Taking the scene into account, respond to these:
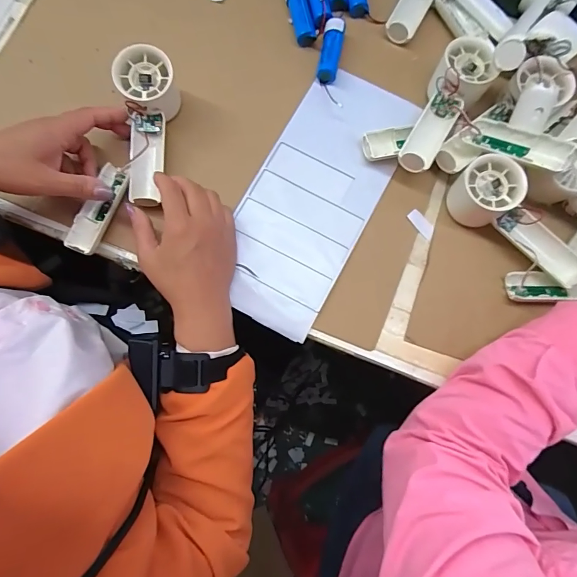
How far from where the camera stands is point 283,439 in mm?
1067

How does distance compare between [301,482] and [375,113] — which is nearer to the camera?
[375,113]

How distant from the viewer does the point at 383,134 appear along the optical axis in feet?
1.388

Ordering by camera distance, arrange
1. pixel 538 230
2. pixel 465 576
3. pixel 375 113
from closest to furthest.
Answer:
pixel 465 576 < pixel 538 230 < pixel 375 113

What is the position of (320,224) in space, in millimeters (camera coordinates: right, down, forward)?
(34, -68, 416)

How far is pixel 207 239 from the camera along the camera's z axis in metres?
0.356

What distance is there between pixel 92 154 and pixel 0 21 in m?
0.204

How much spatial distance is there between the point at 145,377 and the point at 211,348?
0.211ft

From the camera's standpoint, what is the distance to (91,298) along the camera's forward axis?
1.634 ft

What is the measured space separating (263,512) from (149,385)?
0.861 m

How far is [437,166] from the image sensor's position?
16.73 inches

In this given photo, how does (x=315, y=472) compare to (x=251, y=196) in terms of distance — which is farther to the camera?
(x=315, y=472)

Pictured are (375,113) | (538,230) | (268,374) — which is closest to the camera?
(538,230)

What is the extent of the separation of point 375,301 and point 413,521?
196 millimetres

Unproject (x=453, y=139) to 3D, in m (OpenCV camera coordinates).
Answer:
(0.171, -0.154, 0.408)

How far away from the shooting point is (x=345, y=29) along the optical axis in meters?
0.449

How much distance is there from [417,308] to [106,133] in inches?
14.80

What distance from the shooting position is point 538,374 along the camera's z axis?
31.2 centimetres

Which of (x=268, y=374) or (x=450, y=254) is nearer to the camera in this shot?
(x=450, y=254)

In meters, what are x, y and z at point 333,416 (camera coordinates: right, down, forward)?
(0.123, 0.351, 1.077)

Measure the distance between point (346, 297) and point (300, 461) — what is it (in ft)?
2.622

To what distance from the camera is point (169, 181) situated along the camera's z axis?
388mm

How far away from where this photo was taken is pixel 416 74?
45.9 cm
